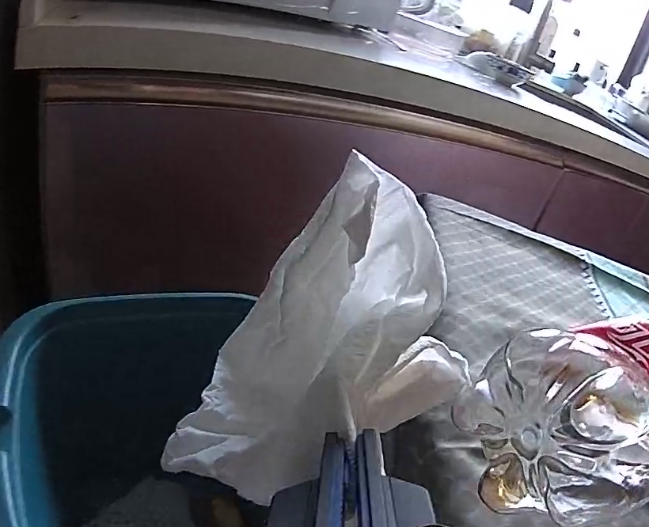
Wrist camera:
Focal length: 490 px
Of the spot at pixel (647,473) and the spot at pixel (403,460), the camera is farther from the spot at pixel (403,460).
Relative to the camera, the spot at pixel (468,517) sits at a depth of 17 centimetres.
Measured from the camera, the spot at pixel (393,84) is 53 centimetres away.
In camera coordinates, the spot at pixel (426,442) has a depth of 21 centimetres.
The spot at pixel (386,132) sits 56 centimetres from the camera.
